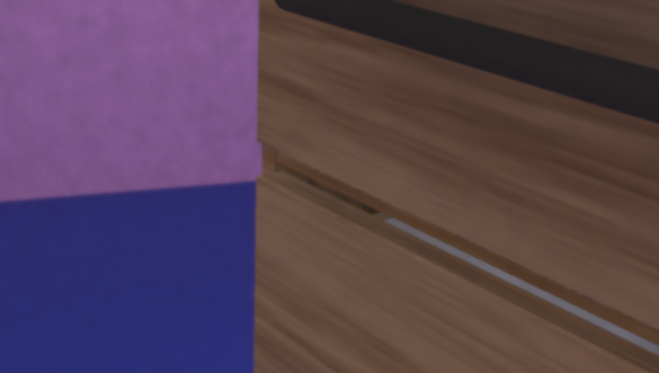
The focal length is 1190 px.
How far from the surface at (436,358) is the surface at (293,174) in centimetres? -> Around 11.6 centimetres
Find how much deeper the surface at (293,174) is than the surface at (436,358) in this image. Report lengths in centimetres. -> Around 8.7 centimetres
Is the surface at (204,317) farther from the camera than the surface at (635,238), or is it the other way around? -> The surface at (204,317)
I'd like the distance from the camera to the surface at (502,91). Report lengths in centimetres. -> Around 33.3 centimetres
